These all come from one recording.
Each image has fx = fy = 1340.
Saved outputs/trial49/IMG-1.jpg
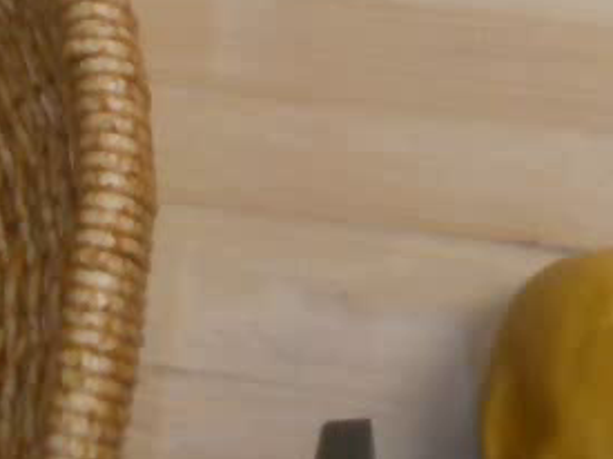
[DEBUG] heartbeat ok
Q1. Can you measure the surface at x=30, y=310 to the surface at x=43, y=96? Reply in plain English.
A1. Just about 4.0 centimeters.

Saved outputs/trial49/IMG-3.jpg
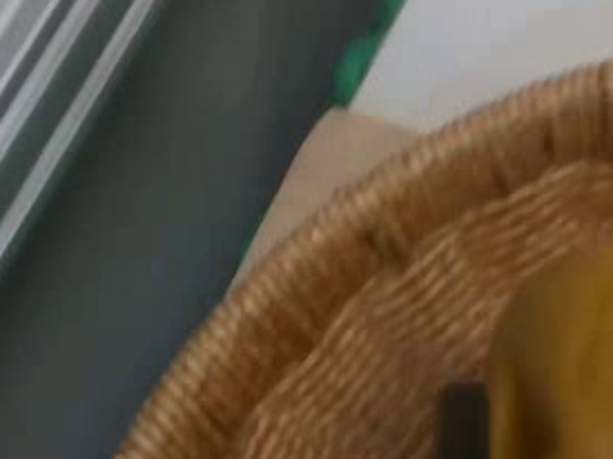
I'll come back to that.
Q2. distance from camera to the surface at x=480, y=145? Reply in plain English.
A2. 29.5 centimeters, roughly.

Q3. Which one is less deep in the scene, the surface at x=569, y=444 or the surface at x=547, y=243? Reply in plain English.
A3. The surface at x=569, y=444, I think.

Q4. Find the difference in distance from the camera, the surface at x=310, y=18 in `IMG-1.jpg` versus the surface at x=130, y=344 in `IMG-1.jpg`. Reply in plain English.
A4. 8.8 centimeters, approximately.

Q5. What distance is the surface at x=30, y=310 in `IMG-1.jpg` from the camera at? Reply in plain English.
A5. The camera is 25.5 centimeters from the surface at x=30, y=310 in `IMG-1.jpg`.

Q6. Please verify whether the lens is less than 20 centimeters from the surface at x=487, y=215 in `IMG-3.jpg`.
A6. No.

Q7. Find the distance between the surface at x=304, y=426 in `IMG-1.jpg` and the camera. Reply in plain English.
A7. Approximately 25.3 centimeters.

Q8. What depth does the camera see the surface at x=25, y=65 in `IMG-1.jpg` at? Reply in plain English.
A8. The depth is 26.0 centimeters.

